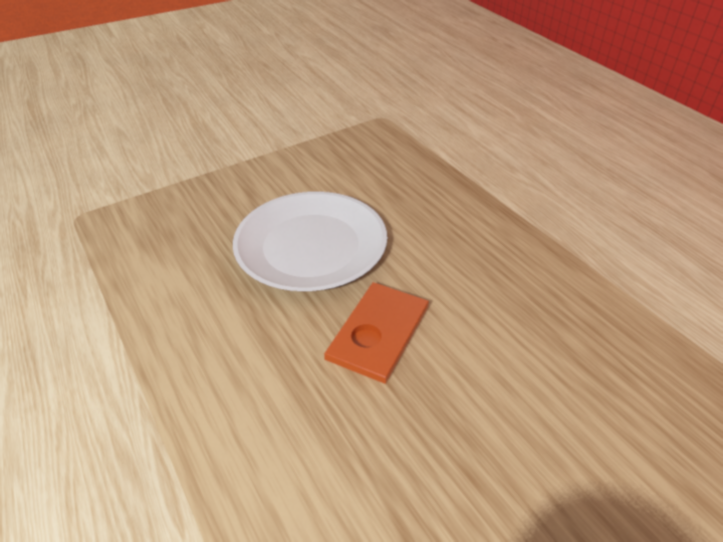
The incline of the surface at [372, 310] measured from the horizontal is 0°.
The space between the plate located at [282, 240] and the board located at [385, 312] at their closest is 1.0 cm.
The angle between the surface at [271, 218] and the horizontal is 21°.
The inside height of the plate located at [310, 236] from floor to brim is 0.9 cm.
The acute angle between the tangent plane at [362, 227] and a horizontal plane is 20°.
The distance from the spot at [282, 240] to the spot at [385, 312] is 13.0 cm.
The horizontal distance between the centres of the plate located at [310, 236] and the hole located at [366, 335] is 12.2 cm.
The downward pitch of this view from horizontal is 43°.
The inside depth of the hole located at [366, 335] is 0.7 cm.
